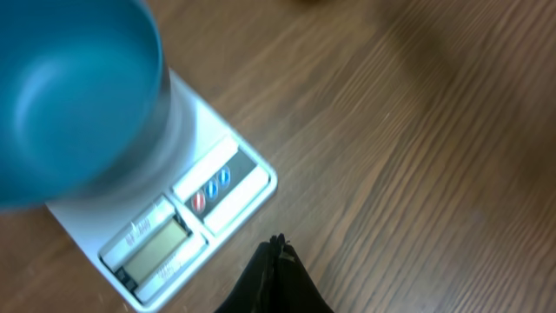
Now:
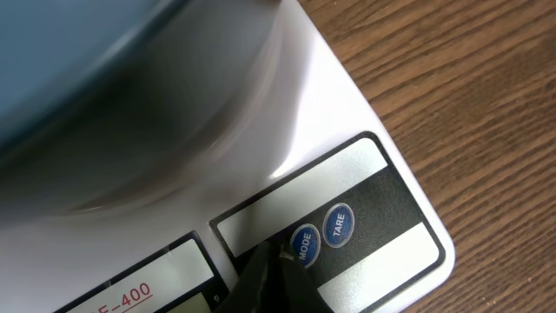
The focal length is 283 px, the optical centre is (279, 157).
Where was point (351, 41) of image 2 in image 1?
[221, 94]
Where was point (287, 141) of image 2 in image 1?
[194, 147]
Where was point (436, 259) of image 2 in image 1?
[268, 179]
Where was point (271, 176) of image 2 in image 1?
[190, 163]
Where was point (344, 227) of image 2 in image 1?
[225, 175]
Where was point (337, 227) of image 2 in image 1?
[223, 176]
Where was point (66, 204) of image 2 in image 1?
[103, 197]
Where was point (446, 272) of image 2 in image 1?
[273, 183]
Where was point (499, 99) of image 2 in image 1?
[294, 105]
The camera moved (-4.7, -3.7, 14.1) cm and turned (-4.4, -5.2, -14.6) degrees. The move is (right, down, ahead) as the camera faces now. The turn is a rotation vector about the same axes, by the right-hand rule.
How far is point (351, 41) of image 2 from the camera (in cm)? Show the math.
Same point in image 1: (221, 94)
Lens distortion: small
With the camera's turn undone = (221, 94) rotated by (4.4, 5.2, 14.6) degrees = (267, 62)
Parallax in x = 267 - 351 = -84 px
Pixels from centre = 267 - 279 = -12 px
Depth = (focal length * move right - pixels from centre * move ahead) / parallax = (283 * (-4.7) - (-12) * 14.1) / (-84) = (-1330.1 - (-169.2)) / (-84) = -1160.9 / (-84) = 13.8 cm
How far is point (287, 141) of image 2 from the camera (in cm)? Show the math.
Same point in image 1: (194, 147)
Lens distortion: small
With the camera's turn undone = (194, 147) rotated by (4.4, 5.2, 14.6) degrees = (228, 108)
Parallax in x = 228 - 287 = -59 px
Pixels from centre = 228 - 279 = -51 px
Depth = (focal length * move right - pixels from centre * move ahead) / parallax = (283 * (-4.7) - (-51) * 14.1) / (-59) = (-1330.1 - (-719.1)) / (-59) = -611 / (-59) = 10.4 cm
